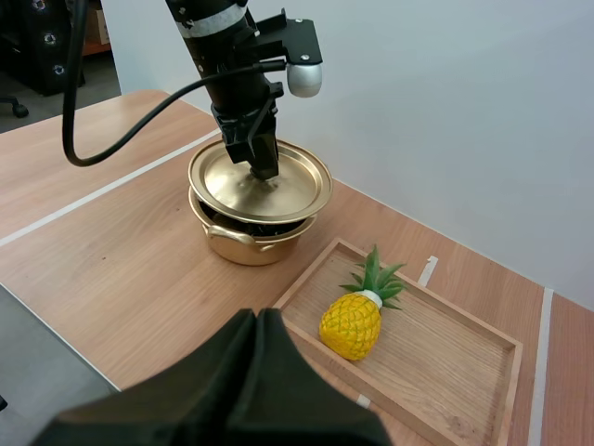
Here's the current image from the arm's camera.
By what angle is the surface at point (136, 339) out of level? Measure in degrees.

0 deg

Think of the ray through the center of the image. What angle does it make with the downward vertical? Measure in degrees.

47 deg

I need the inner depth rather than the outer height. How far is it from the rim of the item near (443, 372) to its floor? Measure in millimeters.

16 mm

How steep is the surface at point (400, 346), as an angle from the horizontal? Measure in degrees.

1 deg

